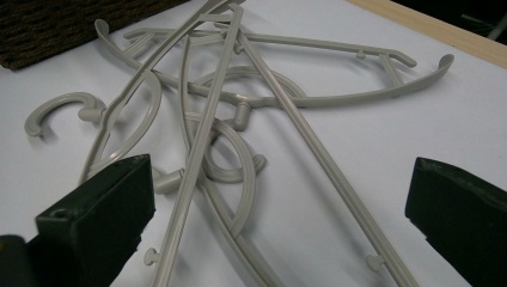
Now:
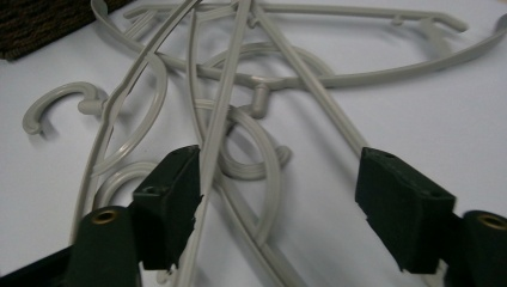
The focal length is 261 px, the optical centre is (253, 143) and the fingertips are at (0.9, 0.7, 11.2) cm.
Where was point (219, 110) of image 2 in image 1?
[205, 122]
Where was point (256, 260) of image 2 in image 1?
[232, 249]
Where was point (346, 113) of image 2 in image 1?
[313, 129]
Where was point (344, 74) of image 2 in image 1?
[315, 97]
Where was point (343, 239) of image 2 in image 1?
[308, 234]
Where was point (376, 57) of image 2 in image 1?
[342, 84]
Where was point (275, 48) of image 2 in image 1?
[257, 71]
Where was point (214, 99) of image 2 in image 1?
[202, 113]
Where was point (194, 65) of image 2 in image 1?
[185, 82]
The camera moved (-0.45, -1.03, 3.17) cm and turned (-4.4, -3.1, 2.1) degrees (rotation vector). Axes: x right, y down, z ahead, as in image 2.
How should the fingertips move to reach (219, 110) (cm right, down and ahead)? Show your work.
Match in image 1: (205, 122)
Lens distortion: small
With the camera's turn undone = (205, 122) rotated by (4.4, 3.1, -2.1) degrees = (218, 103)
Parallax in y = 103 - 110 = -7 px, too small to triangulate
Estimated depth ≈ 20.9 cm
Right of the camera = (x - centre x) · depth / focal length = (219 - 253) · 20.9 / 261 = -2.7 cm
Down from the camera = (y - centre y) · depth / focal length = (110 - 143) · 20.9 / 261 = -2.6 cm
Offset = (right, down, depth) - fingertips = (-2.7, -2.6, 20.9) - (0.9, 0.7, 11.2) = (-3.6, -3.3, 9.7) cm
Would closing now pinch that exact spot? no
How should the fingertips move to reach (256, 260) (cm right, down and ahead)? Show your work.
Match in image 1: (232, 249)
Lens distortion: small
With the camera's turn undone = (232, 249) rotated by (4.4, 3.1, -2.1) degrees = (250, 227)
Parallax in y = 227 - 260 = -33 px
Pixels from centre = 227 - 143 = 84 px
Depth = (focal length · move down - pixels from centre · move ahead) / parallax = (261 · (-1.03) - 84 · 3.17) / (-33) = (-268.83 - 266.28) / (-33) = -535.11 / (-33) = 16.2 cm
Right of the camera = (x - centre x) · depth / focal length = (256 - 253) · 16.2 / 261 = 0.2 cm
Down from the camera = (y - centre y) · depth / focal length = (260 - 143) · 16.2 / 261 = 7.3 cm
Offset = (right, down, depth) - fingertips = (0.2, 7.3, 16.2) - (0.9, 0.7, 11.2) = (-0.7, 6.6, 5.0) cm
Would closing now pinch that exact spot? no
